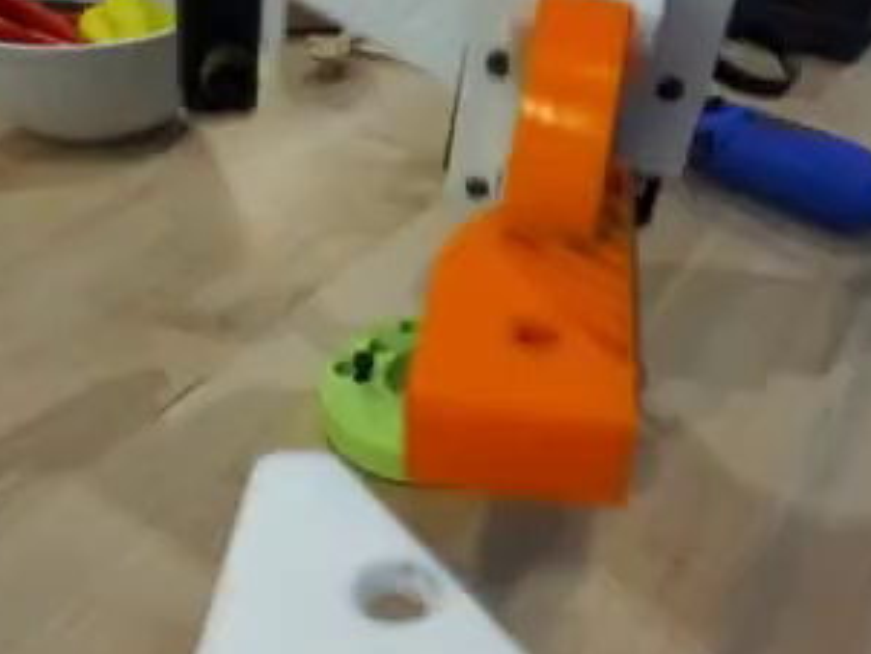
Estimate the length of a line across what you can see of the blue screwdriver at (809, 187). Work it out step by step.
True size ≈ 4.7 cm
Edge pixels: (799, 219), (828, 134)
Apparent size = √((828 - 799)² + (219 - 134)²) = 90 px
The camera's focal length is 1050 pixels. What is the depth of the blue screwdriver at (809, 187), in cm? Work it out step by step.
Distance from the camera = focal length × true size / apparent size = 1050 × 4.7 / 90 = 54.8 cm
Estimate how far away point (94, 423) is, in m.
0.419
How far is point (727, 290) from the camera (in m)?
0.524
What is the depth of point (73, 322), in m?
0.470
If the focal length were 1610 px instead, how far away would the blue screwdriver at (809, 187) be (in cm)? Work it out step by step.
Distance from the camera = focal length × true size / apparent size = 1610 × 4.7 / 90 = 84.1 cm
